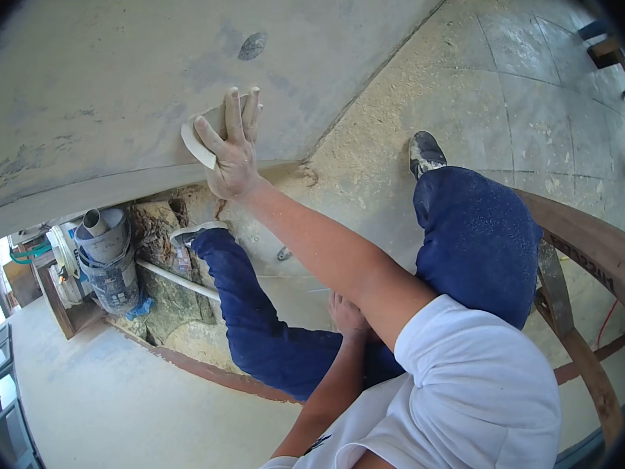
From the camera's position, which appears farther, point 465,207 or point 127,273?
point 127,273

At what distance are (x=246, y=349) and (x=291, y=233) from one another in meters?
0.401

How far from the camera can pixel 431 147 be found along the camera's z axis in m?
0.528

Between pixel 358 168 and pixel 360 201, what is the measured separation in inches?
3.65

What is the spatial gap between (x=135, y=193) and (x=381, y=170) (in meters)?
1.037

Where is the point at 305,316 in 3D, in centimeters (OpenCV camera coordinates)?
(-2.5, 31.1, 87.7)

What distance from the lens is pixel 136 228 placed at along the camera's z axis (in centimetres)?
92.3

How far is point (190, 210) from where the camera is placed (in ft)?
2.790

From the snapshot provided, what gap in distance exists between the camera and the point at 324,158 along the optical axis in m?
0.653

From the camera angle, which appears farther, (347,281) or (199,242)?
(199,242)

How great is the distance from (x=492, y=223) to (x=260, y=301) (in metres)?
0.601

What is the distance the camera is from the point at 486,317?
0.502ft

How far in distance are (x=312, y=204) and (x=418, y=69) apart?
1.688 feet

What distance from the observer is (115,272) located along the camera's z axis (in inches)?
31.99

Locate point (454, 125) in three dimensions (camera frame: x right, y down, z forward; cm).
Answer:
(38.7, -29.5, 52.0)

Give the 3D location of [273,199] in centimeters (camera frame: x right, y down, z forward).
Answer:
(-5.3, -4.7, 32.0)

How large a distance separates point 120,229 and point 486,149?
141.3cm

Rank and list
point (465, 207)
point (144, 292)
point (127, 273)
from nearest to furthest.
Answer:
point (465, 207) → point (127, 273) → point (144, 292)

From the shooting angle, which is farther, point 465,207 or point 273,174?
point 273,174

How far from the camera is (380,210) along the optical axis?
655 millimetres

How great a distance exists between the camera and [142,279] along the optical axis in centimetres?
107.9

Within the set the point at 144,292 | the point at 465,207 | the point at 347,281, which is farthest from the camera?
the point at 144,292

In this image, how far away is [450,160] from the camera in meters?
0.556
